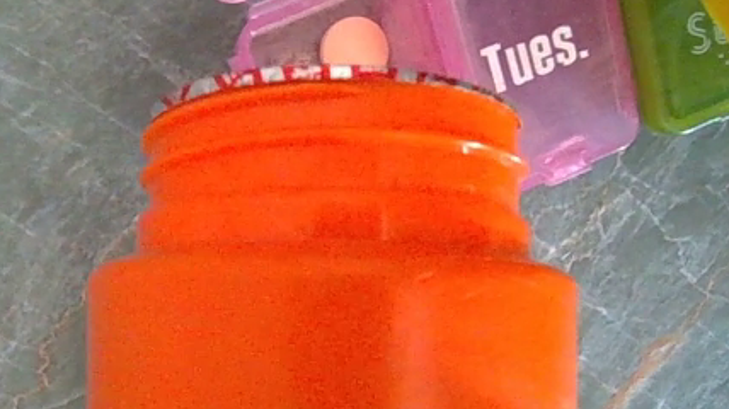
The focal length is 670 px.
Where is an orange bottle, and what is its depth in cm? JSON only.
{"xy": [331, 392], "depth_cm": 5.3}
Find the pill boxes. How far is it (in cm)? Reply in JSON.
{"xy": [525, 45], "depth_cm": 9.9}
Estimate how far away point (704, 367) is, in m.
0.151
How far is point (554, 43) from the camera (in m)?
0.099
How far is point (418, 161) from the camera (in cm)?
6.0
